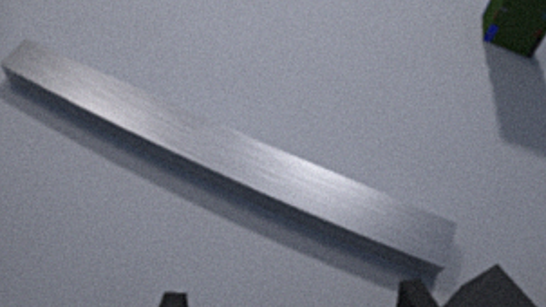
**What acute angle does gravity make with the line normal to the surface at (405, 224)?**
0 deg.

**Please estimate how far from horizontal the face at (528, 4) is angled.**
90 deg.

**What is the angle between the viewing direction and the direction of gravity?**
32 deg.

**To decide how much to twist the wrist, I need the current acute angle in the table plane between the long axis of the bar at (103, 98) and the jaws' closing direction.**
27 deg.

